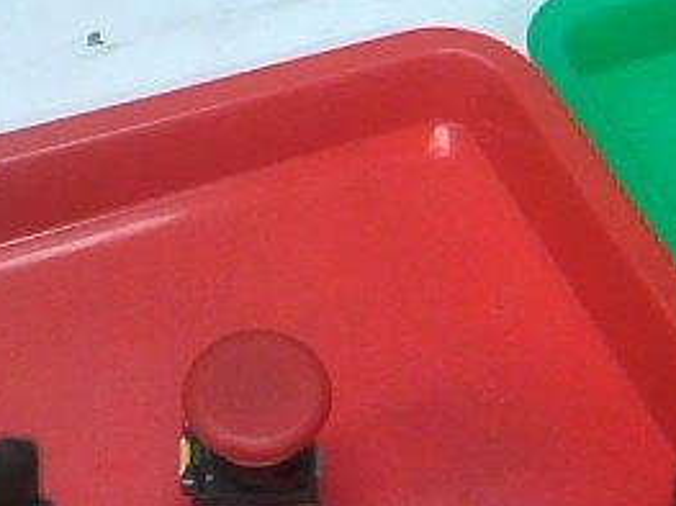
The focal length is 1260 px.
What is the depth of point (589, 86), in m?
0.509
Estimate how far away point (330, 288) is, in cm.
43.7
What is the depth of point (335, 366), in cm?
41.8
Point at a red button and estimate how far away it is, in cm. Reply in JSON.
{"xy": [258, 391], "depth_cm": 32.2}
